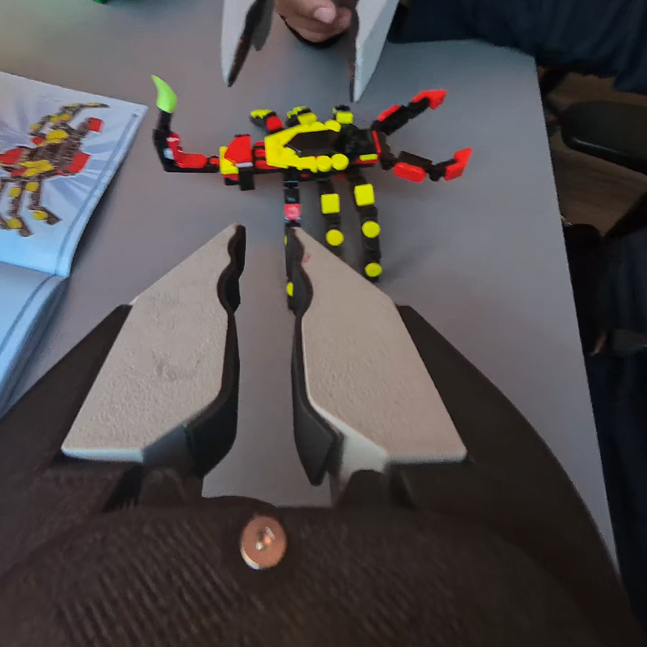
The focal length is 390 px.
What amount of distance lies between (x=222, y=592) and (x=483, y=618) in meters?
0.029

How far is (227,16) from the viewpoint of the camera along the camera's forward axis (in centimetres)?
18.4

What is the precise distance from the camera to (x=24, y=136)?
193 millimetres

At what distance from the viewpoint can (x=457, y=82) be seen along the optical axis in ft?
1.045

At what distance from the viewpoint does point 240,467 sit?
7.00 inches

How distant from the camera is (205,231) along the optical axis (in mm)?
211

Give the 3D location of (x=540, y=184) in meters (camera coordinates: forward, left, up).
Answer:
(0.296, -0.151, 0.103)

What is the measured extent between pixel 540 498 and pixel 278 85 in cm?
29.1

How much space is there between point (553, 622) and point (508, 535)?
11 millimetres

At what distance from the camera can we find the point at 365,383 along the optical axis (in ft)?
0.263

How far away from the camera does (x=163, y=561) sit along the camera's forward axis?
0.165 ft

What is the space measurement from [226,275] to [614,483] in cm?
32.8

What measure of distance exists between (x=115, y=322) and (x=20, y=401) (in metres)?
0.024

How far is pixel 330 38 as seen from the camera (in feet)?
0.984

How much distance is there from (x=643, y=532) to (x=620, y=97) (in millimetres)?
1861

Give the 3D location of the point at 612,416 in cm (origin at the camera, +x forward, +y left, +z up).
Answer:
(31.5, -19.3, -5.9)

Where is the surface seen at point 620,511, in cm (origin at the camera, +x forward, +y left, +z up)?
(31.7, -19.2, -12.0)

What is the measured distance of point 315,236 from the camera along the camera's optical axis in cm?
23.0
